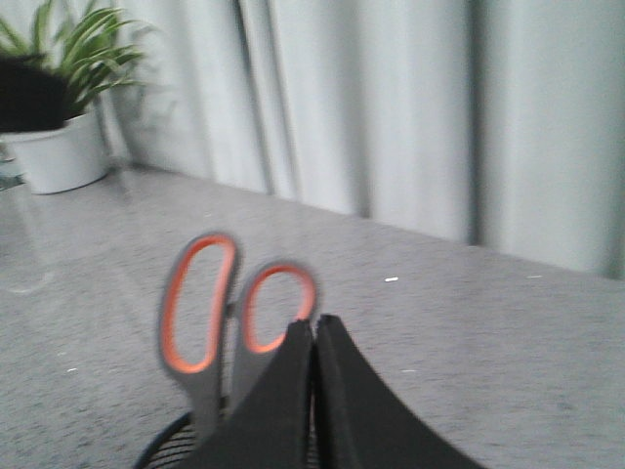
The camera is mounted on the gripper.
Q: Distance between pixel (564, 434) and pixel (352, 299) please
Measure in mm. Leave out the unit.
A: 210
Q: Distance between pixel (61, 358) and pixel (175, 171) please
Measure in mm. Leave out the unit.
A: 555
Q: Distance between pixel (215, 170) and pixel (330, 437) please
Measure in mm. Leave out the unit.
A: 806
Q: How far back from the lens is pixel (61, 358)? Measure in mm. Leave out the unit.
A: 440
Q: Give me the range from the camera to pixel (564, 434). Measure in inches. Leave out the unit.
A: 11.8
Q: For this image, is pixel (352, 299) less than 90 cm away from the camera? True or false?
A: true
